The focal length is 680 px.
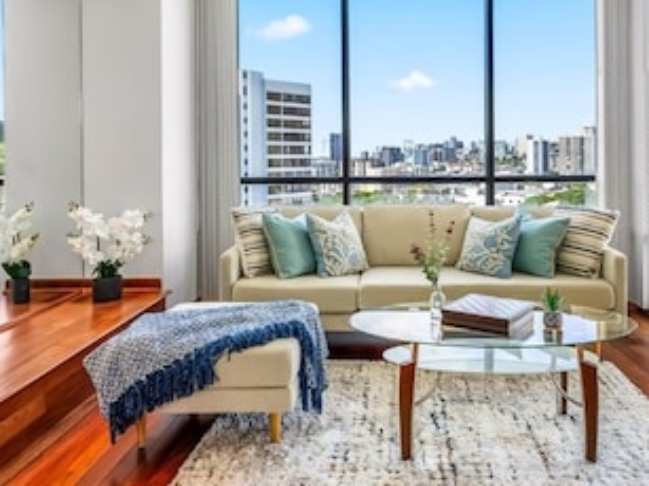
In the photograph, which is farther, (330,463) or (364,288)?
(364,288)

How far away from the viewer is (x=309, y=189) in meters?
5.50

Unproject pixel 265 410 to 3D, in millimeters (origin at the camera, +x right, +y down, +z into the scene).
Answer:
(-227, 666, 2886)

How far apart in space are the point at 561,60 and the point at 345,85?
5.79ft

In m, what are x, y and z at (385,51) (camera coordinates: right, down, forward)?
(0.50, -1.56, 5.33)

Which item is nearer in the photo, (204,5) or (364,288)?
(364,288)

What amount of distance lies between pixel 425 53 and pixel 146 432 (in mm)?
3558

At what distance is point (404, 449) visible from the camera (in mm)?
2775

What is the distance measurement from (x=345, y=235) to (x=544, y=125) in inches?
79.3

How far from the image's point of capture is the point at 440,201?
543 centimetres

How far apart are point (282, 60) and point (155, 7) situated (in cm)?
119

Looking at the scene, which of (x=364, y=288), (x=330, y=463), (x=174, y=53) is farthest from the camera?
(x=174, y=53)

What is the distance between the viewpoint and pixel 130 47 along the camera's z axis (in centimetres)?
459

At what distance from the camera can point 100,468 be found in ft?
9.50

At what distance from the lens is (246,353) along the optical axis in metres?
2.87

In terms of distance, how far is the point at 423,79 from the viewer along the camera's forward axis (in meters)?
5.33

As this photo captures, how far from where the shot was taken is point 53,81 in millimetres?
4297

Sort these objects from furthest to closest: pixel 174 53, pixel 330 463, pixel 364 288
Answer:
pixel 174 53 > pixel 364 288 > pixel 330 463

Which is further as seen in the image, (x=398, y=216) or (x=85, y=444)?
(x=398, y=216)

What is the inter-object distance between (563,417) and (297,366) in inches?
49.2

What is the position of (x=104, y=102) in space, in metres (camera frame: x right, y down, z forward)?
(-1.47, -0.96, 4.63)

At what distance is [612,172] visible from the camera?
5101mm

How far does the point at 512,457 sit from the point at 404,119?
3.22 meters
